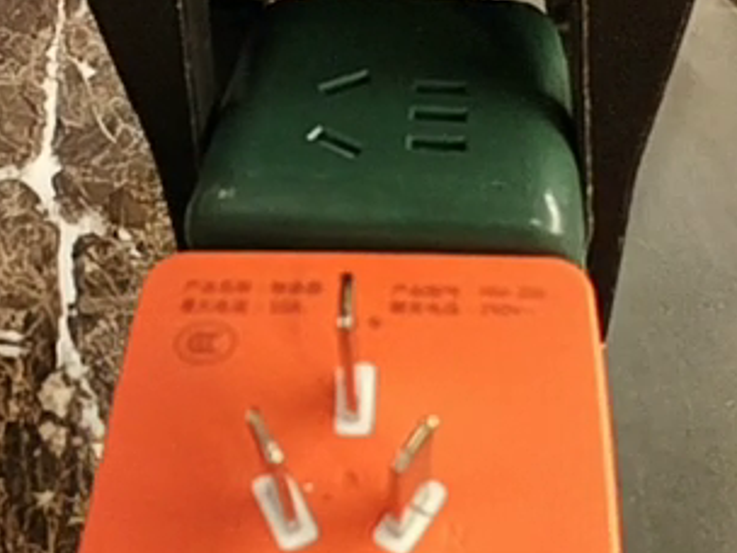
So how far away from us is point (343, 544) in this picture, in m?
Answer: 0.084
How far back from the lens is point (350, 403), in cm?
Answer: 9.3
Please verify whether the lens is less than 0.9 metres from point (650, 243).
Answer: yes
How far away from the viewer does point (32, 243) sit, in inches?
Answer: 10.4
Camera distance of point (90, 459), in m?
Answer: 0.239
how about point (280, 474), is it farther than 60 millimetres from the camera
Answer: yes
